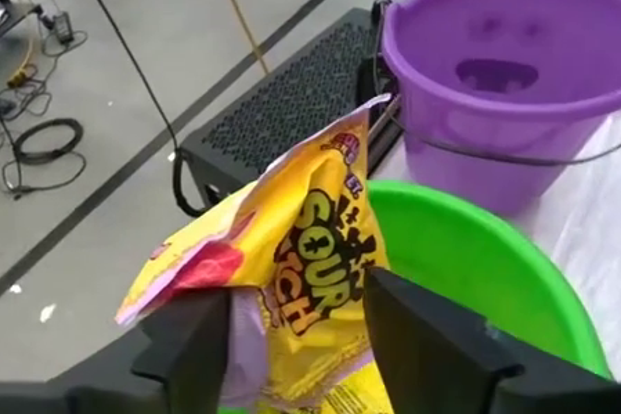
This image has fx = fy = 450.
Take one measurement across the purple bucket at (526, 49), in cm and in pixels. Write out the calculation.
True span ≈ 14.3 cm
Edge pixels: (383, 30), (604, 118)
Span in the image = √((604 − 383)² + (118 − 30)²) = 238 px
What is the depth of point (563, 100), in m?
0.347
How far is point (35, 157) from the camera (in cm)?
197.4
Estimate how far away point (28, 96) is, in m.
2.312
